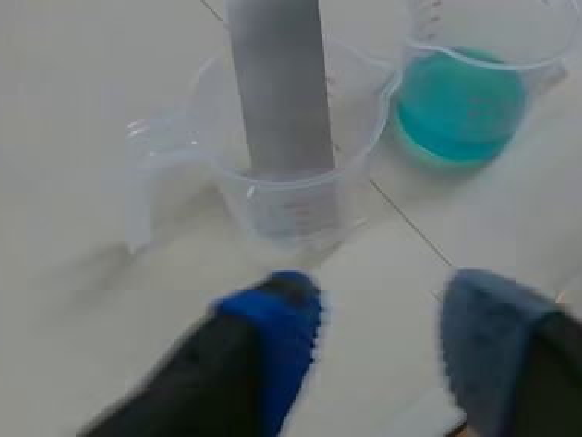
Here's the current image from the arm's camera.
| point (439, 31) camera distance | 0.38m |
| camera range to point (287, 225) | 0.33m |
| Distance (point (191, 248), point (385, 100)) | 0.14m |
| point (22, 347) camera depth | 0.31m |
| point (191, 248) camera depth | 0.34m |
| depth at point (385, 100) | 0.36m |
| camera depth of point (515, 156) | 0.37m |
